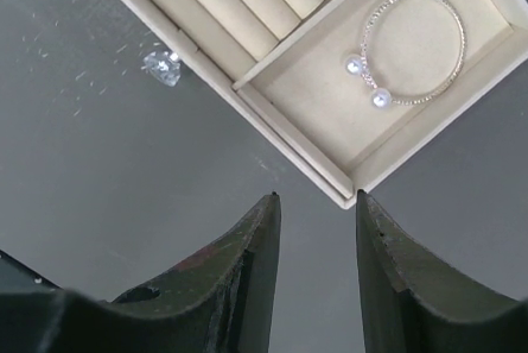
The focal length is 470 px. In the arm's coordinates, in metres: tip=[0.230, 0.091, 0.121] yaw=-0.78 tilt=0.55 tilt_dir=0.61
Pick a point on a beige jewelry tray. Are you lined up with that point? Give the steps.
Beige jewelry tray: pixel (312, 109)
Where the gripper would land: (298, 114)
Error right in the image ≈ 0.007 m
Error up in the image ≈ 0.003 m
Image right, in the arm's axes = (cos(yaw), sin(yaw)) = (cos(-0.78), sin(-0.78)) = (0.711, -0.703)
Image up, in the arm's axes = (-sin(yaw), cos(yaw)) = (0.703, 0.711)
Move = error right × image right + error up × image up = 0.007 × (0.711, -0.703) + 0.003 × (0.703, 0.711) = (0.007, -0.003) m
Goal = tip + move = (0.230, 0.091) + (0.007, -0.003) = (0.237, 0.088) m
Length of the move = √(0.007² + (-0.003)²) = 0.008 m
Lined up (within 0.02 m)? 0.008 < 0.02, so yes
